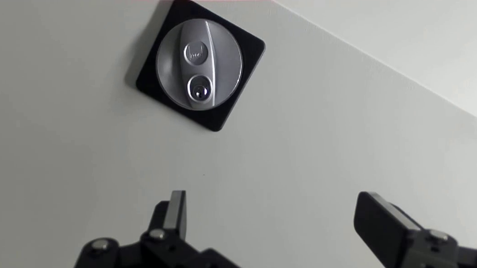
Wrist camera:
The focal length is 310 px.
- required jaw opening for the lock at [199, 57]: 81 millimeters
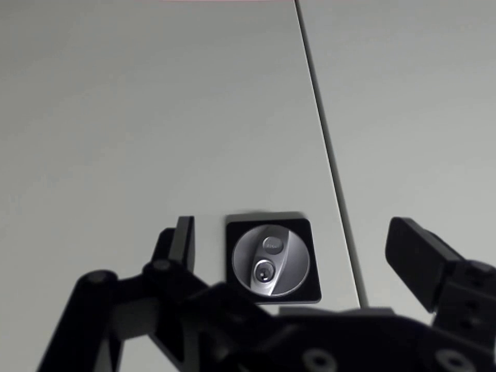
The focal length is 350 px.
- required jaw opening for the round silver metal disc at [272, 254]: 74 millimeters
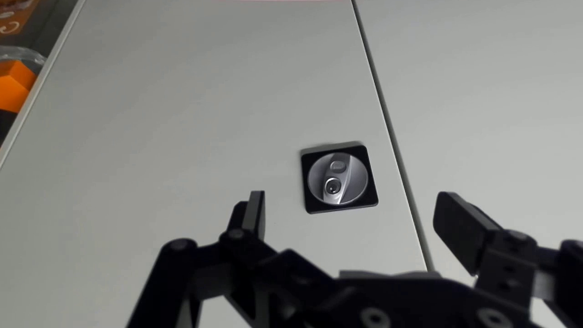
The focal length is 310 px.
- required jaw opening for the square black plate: 87 millimeters
